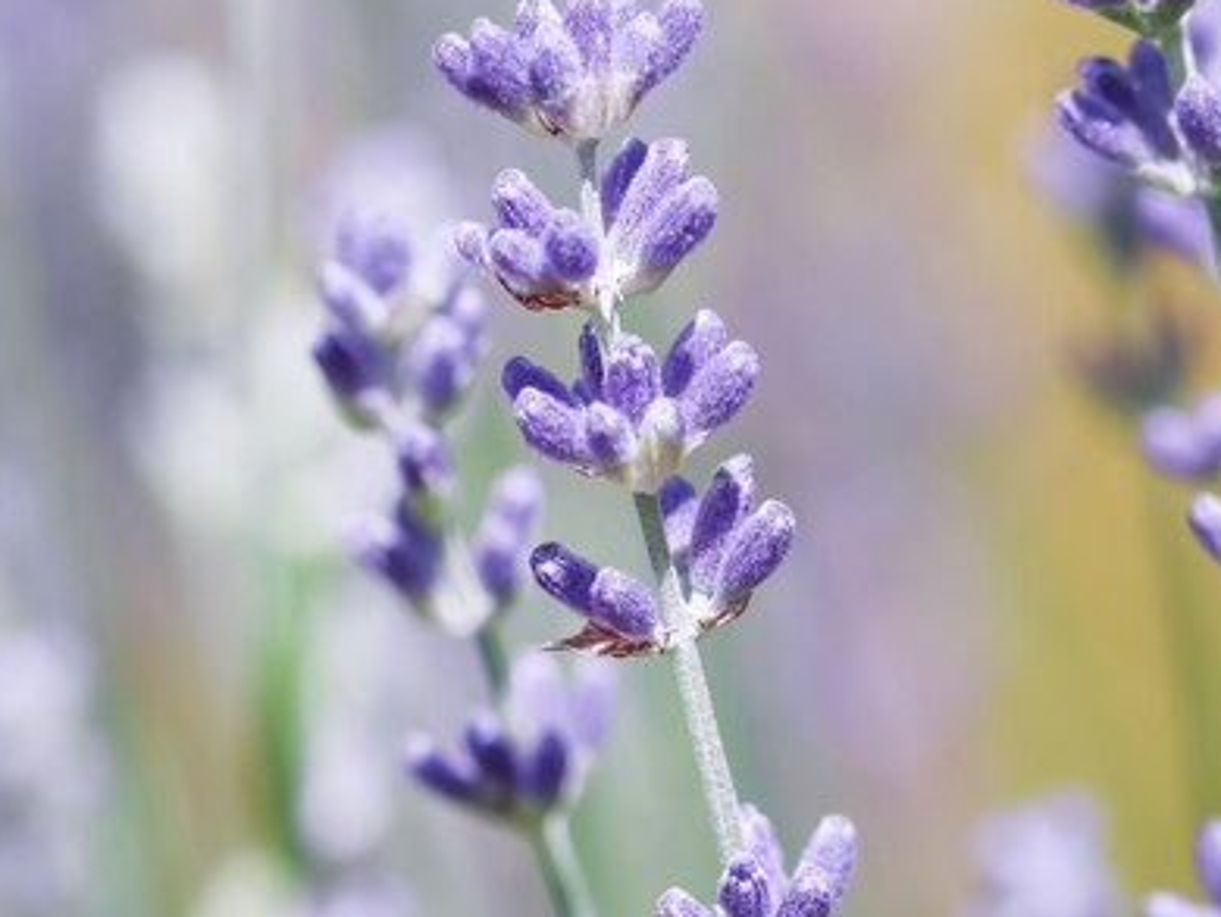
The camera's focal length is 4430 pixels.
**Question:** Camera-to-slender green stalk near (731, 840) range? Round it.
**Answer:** 22 centimeters

